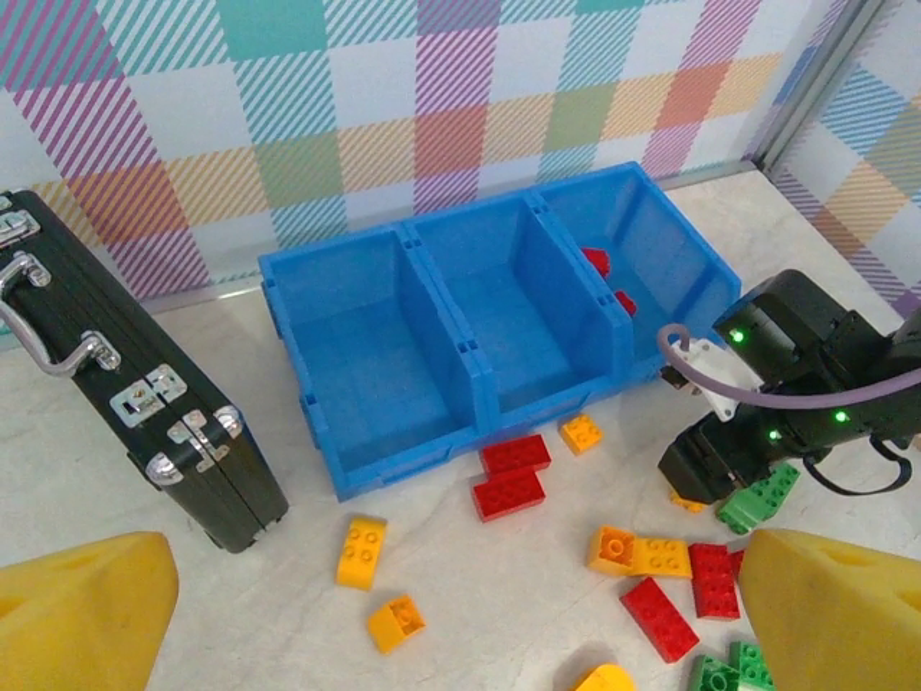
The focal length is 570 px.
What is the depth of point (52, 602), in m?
0.067
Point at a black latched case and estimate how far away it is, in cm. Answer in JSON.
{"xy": [72, 315], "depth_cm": 38.4}
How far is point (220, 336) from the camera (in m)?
0.639
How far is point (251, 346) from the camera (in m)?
0.634
